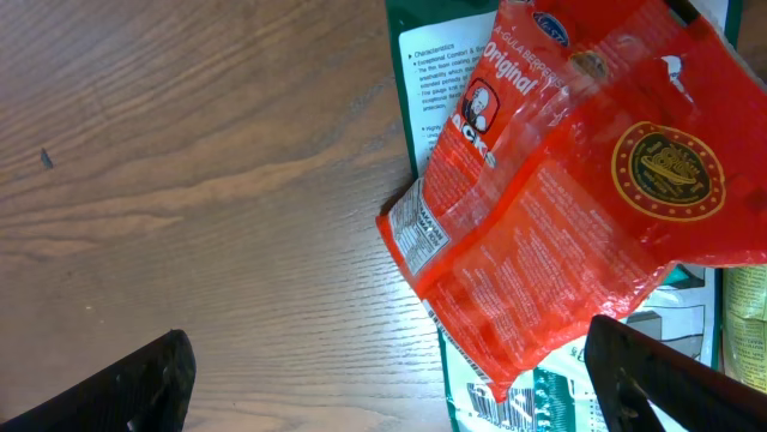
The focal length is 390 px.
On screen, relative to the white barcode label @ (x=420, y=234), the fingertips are lower.
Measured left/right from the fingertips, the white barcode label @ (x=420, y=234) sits 17 mm right.
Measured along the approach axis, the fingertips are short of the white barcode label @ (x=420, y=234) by 75 mm.
